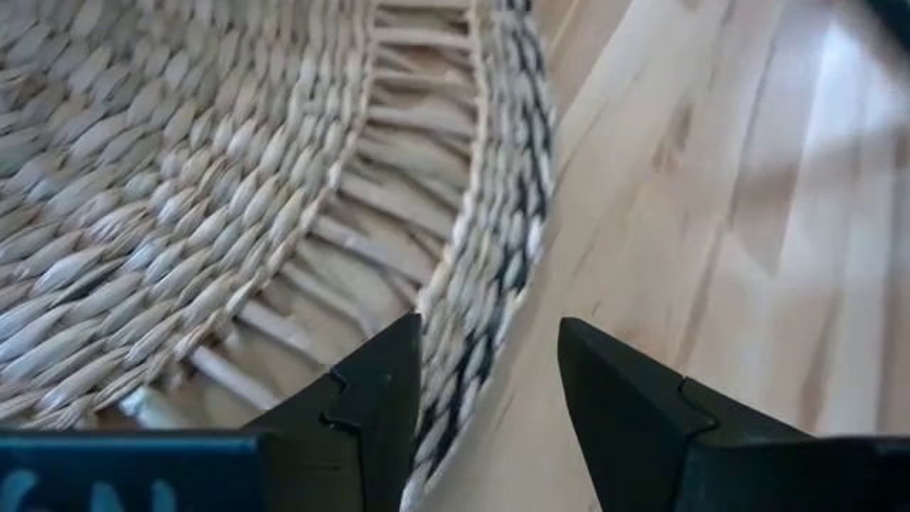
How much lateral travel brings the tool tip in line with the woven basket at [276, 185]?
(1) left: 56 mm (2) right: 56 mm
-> 1
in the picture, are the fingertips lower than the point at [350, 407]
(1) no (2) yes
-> 1
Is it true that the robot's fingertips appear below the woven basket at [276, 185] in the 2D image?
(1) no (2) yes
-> 2
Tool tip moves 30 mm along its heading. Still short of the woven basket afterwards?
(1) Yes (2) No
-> 2
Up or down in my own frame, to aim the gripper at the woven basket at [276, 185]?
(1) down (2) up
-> 2
